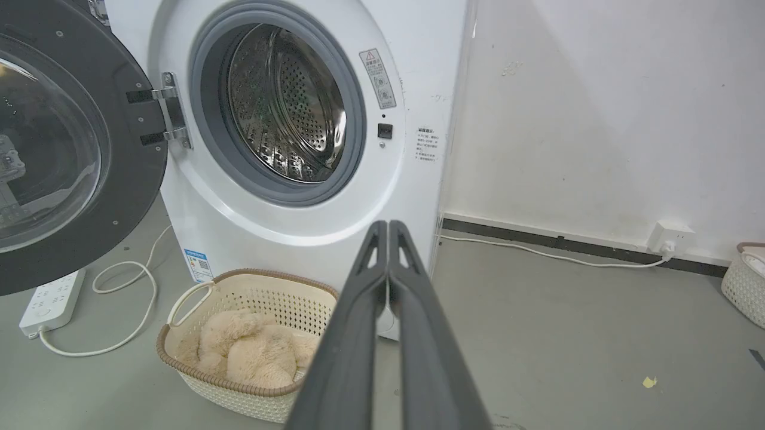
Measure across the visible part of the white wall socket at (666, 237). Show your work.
Actual size: about 12.1 cm
Opposite edges: (651, 234), (694, 243)
Apparent size = sqrt((694 - 651)^2 + (243 - 234)^2) = 44 px
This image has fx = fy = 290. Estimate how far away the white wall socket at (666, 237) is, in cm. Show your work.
Depth = focal length * actual size / apparent size = 290 * 12.1 / 44 = 79.8 cm
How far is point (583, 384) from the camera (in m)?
0.60
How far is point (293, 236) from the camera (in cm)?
60.6
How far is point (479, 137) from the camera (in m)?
0.92
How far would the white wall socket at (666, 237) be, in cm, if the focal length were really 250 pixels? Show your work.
Depth = focal length * actual size / apparent size = 250 * 12.1 / 44 = 68.8 cm
